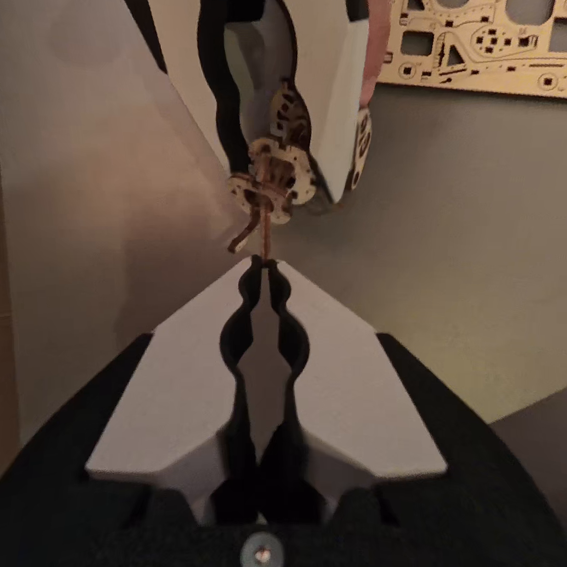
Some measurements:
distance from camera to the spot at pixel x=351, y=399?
Close to 7.7 centimeters.
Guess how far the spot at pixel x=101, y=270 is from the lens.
Depth: 22.5 centimeters.
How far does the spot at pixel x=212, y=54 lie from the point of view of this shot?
Close to 15.0 centimeters.
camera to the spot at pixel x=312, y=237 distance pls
I'd estimate 21.5 centimeters.
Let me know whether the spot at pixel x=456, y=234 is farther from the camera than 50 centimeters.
Nope.
